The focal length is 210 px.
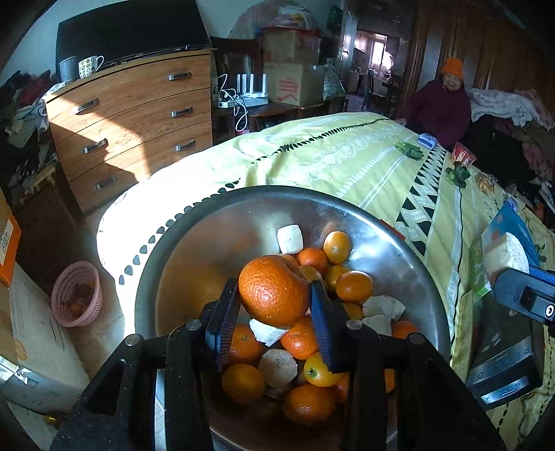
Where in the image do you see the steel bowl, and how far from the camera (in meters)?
[398,250], 0.229 meters

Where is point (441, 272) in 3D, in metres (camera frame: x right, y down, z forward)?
(0.279, 0.069, 0.278)

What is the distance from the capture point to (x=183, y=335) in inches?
2.60

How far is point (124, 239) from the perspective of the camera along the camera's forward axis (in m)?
0.273

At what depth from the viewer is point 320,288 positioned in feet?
0.336

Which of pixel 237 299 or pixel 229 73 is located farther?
pixel 229 73

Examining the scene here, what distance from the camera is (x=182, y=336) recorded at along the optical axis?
2.59 inches

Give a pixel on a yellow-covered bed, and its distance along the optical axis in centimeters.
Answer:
[347, 156], 51.1 centimeters

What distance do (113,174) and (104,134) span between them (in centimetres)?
19.4

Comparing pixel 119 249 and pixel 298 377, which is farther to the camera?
pixel 119 249

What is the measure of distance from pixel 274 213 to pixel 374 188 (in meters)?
0.289

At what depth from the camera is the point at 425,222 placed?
36.7 centimetres

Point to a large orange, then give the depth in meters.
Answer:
(273, 289), 0.095 meters

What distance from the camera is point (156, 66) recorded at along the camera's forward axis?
1.890 ft

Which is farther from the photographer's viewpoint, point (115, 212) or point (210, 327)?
point (115, 212)

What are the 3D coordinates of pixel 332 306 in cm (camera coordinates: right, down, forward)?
(2.4, 3.3, 8.7)

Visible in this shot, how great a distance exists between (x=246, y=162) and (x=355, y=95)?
5075mm

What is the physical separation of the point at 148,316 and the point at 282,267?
0.094 metres

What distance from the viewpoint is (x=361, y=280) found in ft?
0.671

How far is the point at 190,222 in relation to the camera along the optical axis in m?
0.181
